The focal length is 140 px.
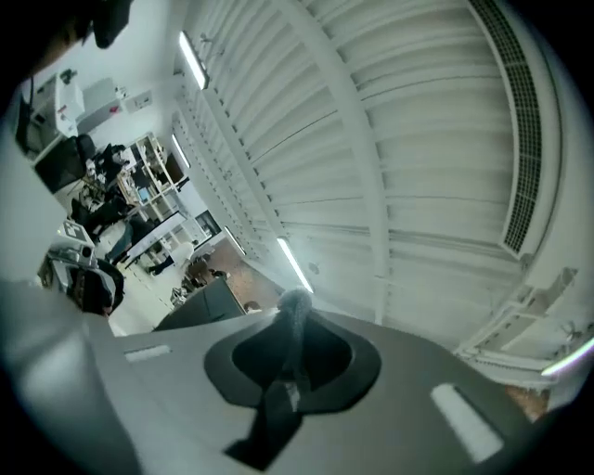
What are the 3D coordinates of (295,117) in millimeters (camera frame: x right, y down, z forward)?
(-31, -1132, 1056)

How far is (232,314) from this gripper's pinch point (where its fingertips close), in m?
0.414

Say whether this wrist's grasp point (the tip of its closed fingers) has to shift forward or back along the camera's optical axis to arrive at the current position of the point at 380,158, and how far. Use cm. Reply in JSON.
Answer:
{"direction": "forward", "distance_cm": 76.0}

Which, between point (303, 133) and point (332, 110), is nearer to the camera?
point (332, 110)

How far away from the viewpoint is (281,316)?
0.084 m

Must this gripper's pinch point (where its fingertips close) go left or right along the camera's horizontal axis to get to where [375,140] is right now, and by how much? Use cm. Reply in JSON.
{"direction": "right", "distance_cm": 55.3}

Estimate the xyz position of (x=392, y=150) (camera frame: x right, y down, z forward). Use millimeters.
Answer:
(651, -622, 778)

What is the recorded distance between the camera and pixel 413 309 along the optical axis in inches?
54.15

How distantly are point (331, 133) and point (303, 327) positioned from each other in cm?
131.3

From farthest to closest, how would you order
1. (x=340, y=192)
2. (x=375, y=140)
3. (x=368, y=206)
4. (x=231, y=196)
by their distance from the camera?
(x=231, y=196)
(x=340, y=192)
(x=368, y=206)
(x=375, y=140)

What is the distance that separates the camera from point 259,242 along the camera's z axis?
150.84 inches

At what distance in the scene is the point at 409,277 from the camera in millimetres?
1258

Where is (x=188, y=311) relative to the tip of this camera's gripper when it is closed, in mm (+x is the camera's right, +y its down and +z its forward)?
(-455, 249, 354)

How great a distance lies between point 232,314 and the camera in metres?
0.401

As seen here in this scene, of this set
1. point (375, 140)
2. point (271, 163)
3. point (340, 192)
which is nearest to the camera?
point (375, 140)

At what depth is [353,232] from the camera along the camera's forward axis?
4.898 ft

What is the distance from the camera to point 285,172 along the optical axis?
5.312 feet

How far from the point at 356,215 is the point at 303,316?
140.1 cm

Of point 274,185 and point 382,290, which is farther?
point 274,185

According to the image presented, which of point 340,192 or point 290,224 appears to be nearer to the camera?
point 340,192

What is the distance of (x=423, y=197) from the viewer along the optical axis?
806mm

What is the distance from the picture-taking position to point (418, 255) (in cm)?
107.7

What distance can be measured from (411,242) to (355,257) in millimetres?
728

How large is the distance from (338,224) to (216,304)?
1.417 metres

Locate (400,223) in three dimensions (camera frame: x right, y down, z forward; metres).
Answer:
(0.878, -0.142, 1.055)

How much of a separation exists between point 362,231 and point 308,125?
1149 mm

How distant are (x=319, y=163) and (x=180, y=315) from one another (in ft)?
4.902
